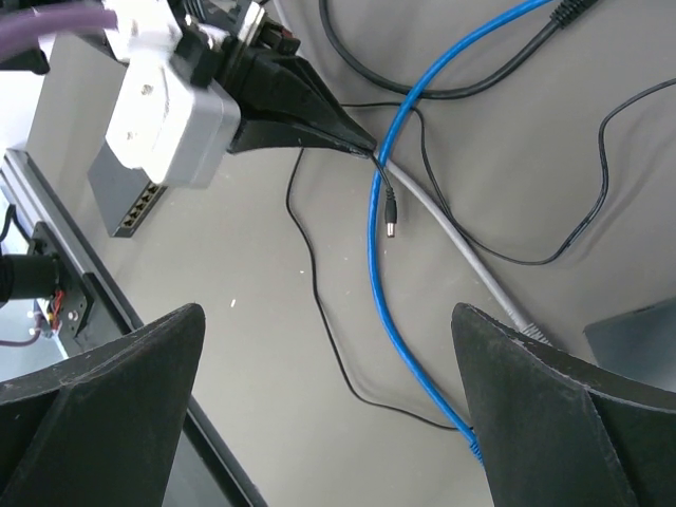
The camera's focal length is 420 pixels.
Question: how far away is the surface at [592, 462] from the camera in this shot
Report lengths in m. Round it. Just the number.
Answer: 0.07

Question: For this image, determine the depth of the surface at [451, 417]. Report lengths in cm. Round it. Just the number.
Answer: 27

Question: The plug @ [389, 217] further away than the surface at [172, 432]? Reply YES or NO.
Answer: YES

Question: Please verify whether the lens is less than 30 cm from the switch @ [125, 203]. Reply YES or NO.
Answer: NO

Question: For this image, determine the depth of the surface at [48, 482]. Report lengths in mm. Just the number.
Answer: 67

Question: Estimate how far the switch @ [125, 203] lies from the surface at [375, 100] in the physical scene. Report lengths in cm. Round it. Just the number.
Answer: 31

